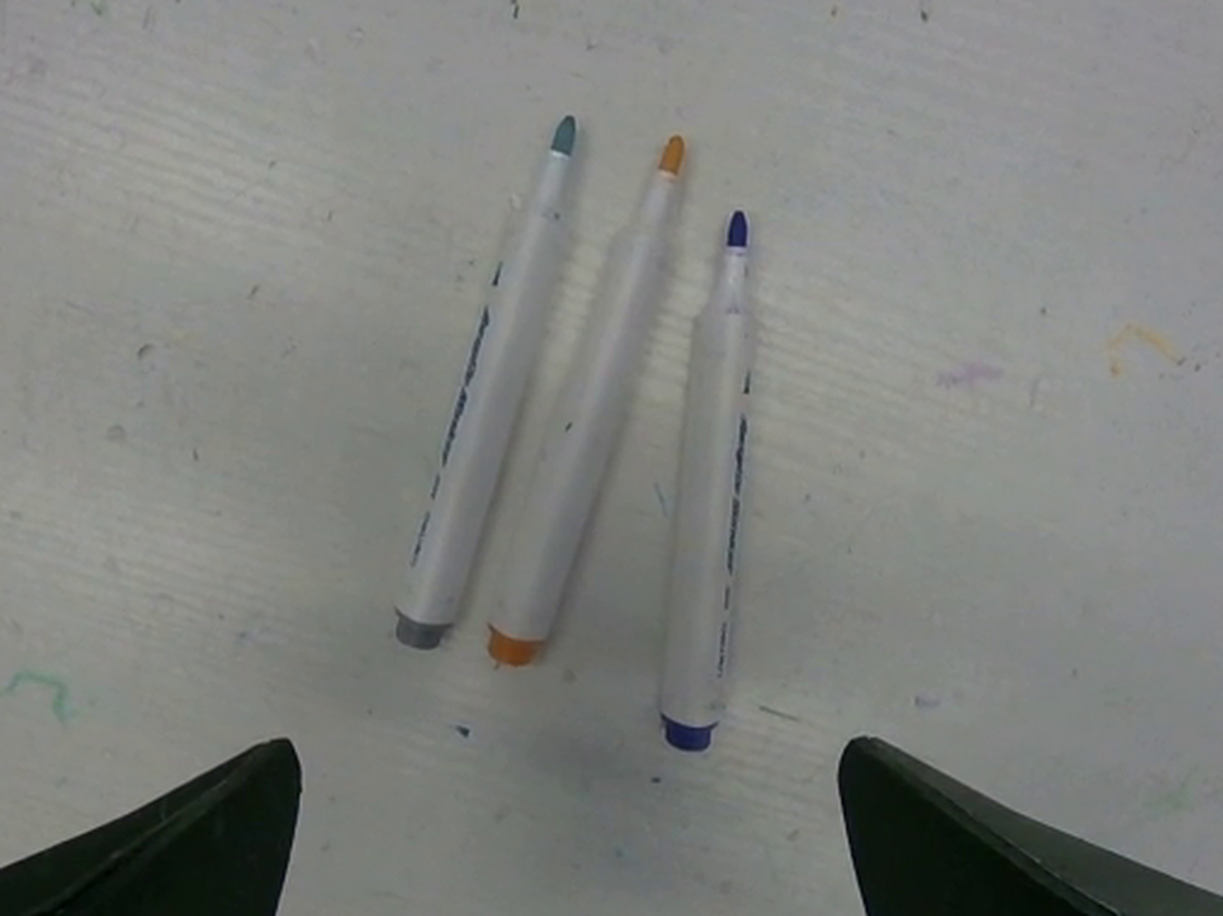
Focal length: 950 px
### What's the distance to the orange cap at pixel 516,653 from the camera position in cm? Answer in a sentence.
The picture puts the orange cap at pixel 516,653 at a depth of 20.3 centimeters.

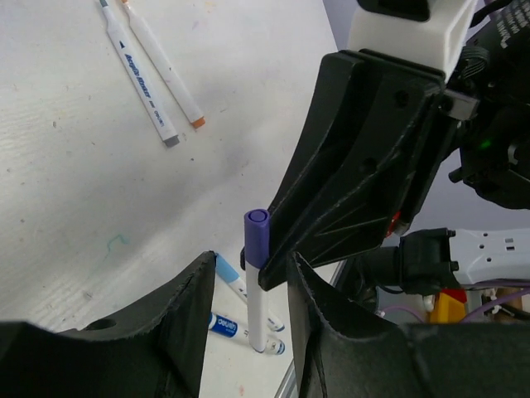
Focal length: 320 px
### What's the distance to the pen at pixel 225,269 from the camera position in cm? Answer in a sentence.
The picture puts the pen at pixel 225,269 at a depth of 28.6 centimeters.

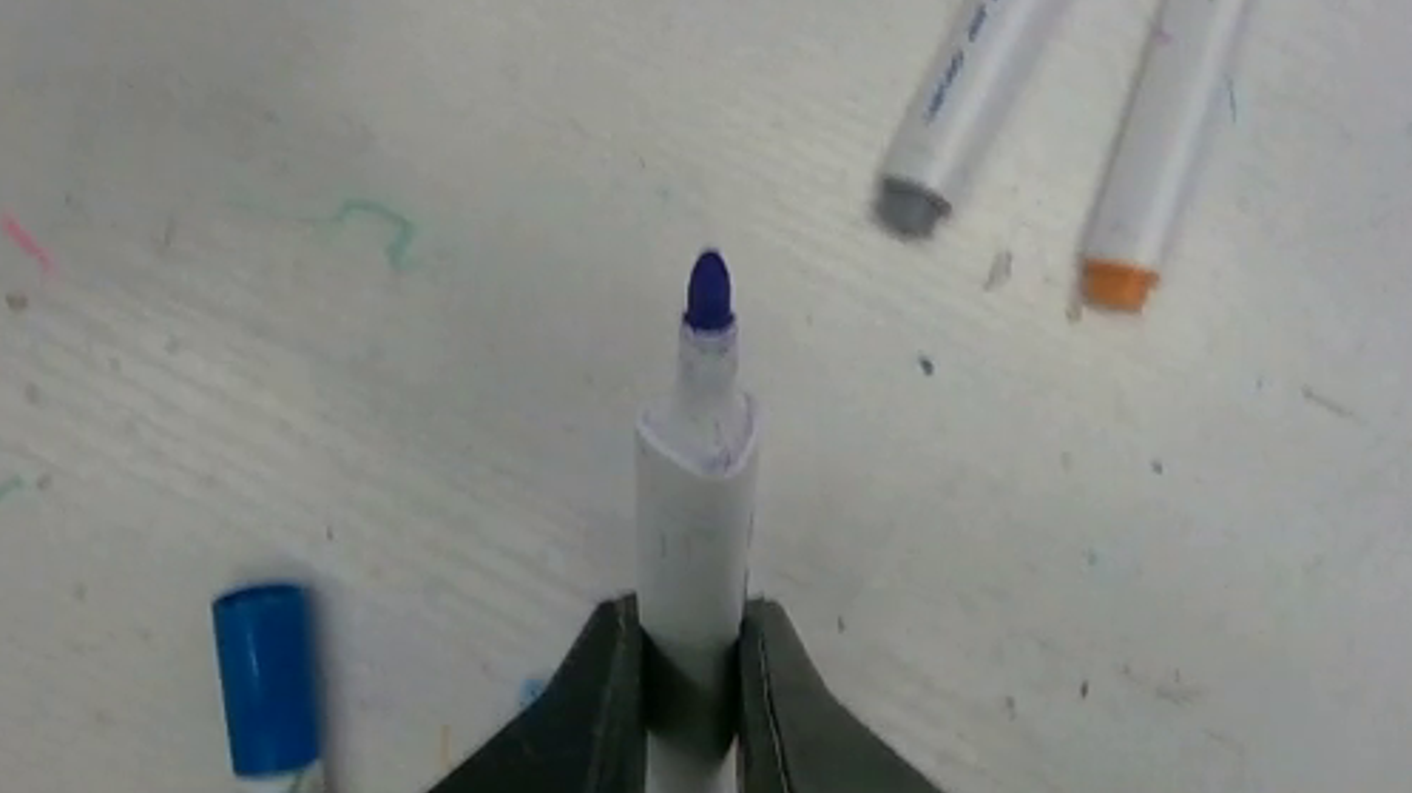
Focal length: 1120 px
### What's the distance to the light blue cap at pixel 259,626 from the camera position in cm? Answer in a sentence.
The picture puts the light blue cap at pixel 259,626 at a depth of 18.8 centimeters.

